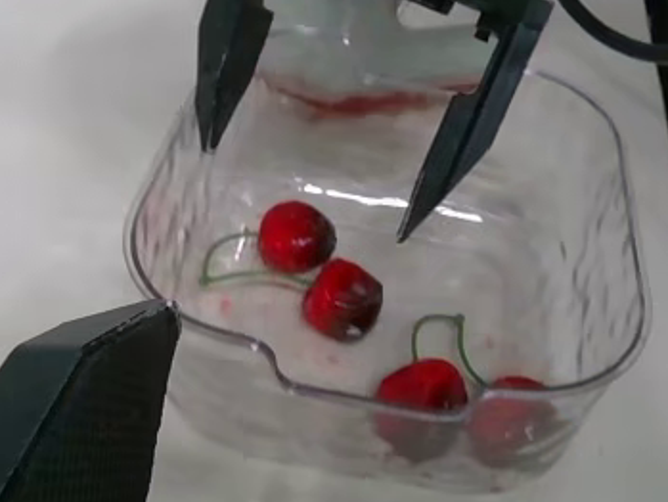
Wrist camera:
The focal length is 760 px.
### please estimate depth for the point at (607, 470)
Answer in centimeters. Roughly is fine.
25 centimeters

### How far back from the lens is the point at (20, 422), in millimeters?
66 millimeters

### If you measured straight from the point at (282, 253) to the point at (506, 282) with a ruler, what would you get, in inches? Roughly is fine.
4 inches

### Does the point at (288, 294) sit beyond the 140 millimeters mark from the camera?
yes

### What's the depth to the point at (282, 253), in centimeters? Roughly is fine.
30 centimeters

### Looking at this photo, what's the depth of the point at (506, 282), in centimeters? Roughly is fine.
31 centimeters

